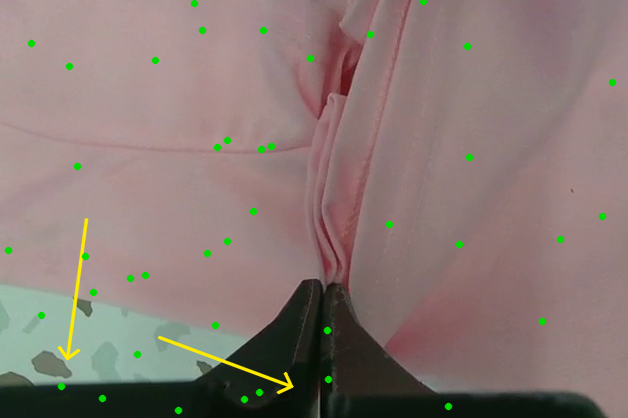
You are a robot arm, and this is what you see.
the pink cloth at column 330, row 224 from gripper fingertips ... 1.2 inches
